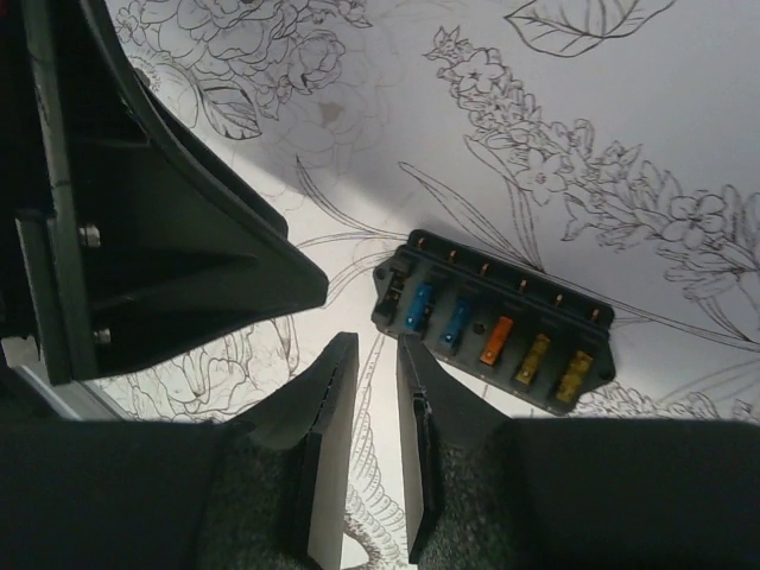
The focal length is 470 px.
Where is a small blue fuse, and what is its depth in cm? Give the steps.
Position in the image: (457, 321)
Edge pixels: (446, 347), (467, 301)
Apparent size = √((467 − 446)² + (347 − 301)²) = 51 px
Real size ≈ 2.1 cm
Depth = focal length × real size ÷ apparent size = 470 × 2.1 ÷ 51 = 19.4 cm
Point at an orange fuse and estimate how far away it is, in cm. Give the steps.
Position in the image: (494, 344)
Edge pixels: (486, 362), (507, 319)
Apparent size = √((507 − 486)² + (362 − 319)²) = 48 px
Real size ≈ 1.9 cm
Depth = focal length × real size ÷ apparent size = 470 × 1.9 ÷ 48 = 18.6 cm
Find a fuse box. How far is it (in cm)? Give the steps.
Position in the image: (492, 317)
Edge pixels: (471, 373), (520, 267)
Apparent size = √((520 − 471)² + (373 − 267)²) = 117 px
Real size ≈ 5.0 cm
Depth = focal length × real size ÷ apparent size = 470 × 5.0 ÷ 117 = 20.1 cm
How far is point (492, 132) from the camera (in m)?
0.21
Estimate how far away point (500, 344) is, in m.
0.18
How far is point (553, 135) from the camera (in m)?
0.20
